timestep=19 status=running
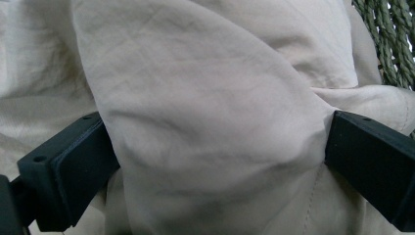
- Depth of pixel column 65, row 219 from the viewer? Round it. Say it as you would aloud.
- Six centimetres
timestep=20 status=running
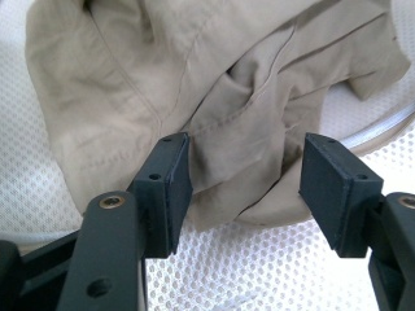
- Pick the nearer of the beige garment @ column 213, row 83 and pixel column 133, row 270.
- Pixel column 133, row 270
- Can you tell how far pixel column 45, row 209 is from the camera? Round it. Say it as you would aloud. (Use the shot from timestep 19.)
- Six centimetres
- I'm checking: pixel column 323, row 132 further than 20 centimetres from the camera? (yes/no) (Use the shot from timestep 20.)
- No
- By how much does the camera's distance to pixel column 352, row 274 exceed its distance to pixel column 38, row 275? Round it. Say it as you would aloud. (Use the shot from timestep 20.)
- Six centimetres
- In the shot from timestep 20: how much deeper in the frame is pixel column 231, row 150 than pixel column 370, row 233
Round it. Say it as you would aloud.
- Three centimetres
